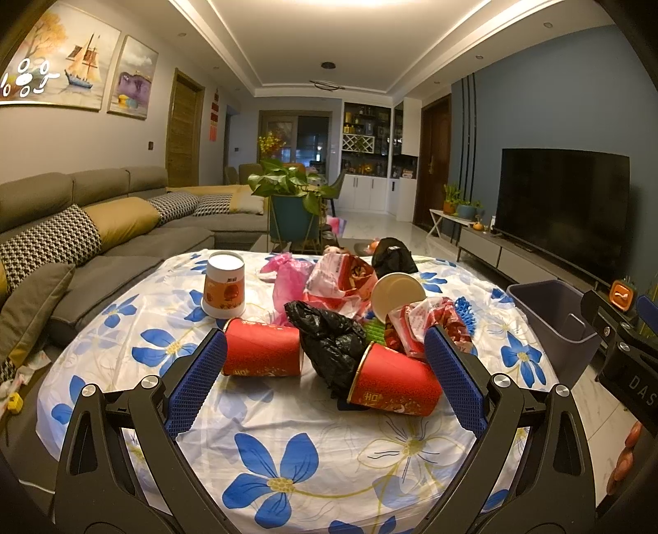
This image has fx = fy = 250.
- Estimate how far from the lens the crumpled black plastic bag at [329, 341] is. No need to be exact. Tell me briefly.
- Looks like 10 inches.
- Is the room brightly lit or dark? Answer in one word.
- Bright
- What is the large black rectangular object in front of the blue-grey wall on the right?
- A television
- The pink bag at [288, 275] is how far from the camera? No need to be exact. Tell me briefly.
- It's roughly 14 inches from the lens.
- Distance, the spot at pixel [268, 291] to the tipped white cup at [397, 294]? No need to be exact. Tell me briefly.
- I get 9 inches.
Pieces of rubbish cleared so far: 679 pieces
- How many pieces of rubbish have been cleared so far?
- 679 pieces
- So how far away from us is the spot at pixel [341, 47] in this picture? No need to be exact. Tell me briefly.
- I'd say 99 inches.
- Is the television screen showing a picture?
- No, the screen is black.
